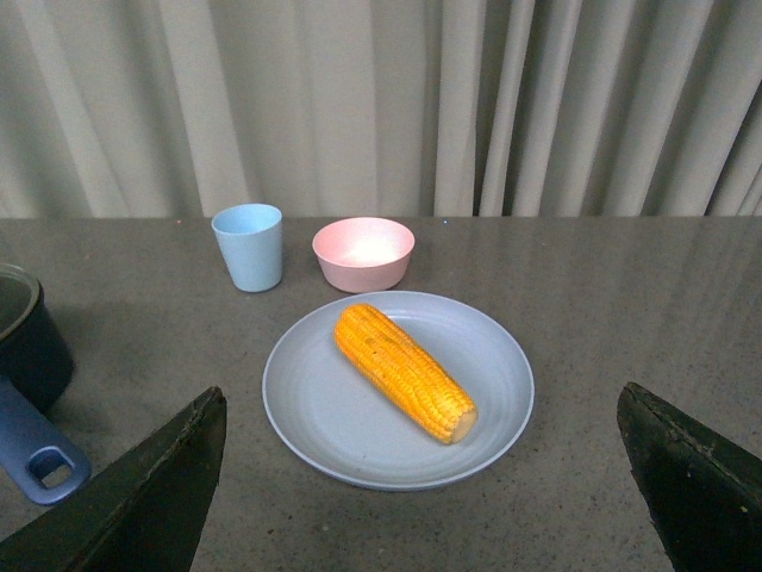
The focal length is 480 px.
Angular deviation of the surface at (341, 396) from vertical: 88°
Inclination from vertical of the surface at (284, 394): 52°
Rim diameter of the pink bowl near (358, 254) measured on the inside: 109 millimeters
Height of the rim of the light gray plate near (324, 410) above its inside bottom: 24 millimeters
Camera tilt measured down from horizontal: 33°
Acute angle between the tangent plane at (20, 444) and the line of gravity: 82°
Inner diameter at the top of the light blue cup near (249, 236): 71 millimeters
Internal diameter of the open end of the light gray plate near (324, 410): 212 millimeters
